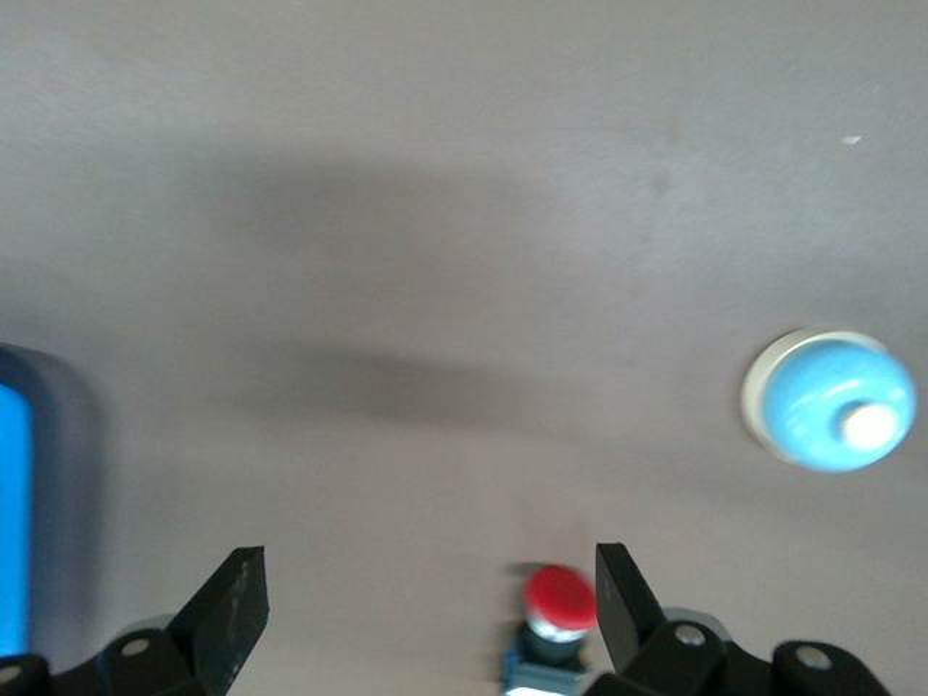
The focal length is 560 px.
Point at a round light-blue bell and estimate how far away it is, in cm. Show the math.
Location: (830, 402)
Edges: (829, 331), (829, 471)
Apparent span = 471 − 331 = 140 px
True span ≈ 6.2 cm
Distance from the camera = focal length × true span ÷ apparent span = 560 × 6.2 ÷ 140 = 24.8 cm
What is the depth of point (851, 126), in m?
0.23
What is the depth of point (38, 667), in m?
0.10
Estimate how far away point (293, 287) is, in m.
0.26
